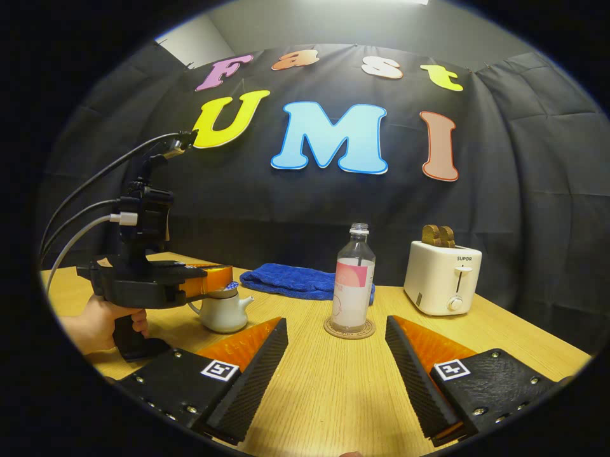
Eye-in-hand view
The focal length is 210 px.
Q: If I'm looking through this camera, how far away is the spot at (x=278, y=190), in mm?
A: 591 mm
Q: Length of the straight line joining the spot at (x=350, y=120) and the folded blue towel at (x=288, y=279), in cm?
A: 57.9 cm
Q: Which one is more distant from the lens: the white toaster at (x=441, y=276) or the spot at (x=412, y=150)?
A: The spot at (x=412, y=150)
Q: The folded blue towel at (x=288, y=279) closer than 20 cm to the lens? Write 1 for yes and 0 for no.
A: 0
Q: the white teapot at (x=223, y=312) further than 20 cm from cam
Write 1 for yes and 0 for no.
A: 1
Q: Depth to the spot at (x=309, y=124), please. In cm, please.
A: 57.7 cm
